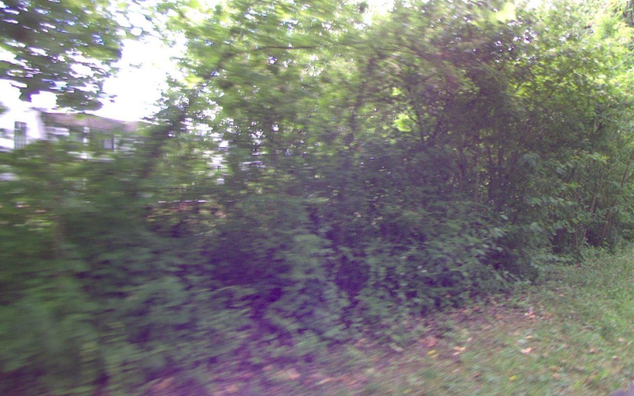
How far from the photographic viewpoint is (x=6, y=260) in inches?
115

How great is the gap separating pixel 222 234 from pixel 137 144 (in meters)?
1.21

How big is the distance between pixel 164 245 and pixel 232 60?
153 centimetres

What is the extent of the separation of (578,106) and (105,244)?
637 cm

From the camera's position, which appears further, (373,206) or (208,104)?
(373,206)

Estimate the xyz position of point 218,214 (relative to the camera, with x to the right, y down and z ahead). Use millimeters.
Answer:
(-837, 135, 4068)

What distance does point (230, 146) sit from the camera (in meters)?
4.37

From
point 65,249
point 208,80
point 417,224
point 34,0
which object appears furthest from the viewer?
point 417,224

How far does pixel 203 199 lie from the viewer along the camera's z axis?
4539 millimetres

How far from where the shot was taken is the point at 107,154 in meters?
3.33

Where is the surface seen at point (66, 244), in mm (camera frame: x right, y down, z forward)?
(-1527, 269, 2962)

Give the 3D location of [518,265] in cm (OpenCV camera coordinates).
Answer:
(288, 93, 672)

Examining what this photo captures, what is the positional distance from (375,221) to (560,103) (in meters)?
3.19

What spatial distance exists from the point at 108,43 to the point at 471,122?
423 cm

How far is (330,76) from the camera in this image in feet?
15.7

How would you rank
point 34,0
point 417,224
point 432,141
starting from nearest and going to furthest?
point 34,0
point 417,224
point 432,141

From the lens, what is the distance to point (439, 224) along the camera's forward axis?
5771mm

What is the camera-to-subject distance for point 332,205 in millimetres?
4520

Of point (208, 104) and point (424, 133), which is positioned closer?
point (208, 104)

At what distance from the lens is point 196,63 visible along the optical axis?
3581mm

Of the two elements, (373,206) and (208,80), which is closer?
(208,80)

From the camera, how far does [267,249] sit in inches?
181

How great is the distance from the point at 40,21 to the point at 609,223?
10.8 meters
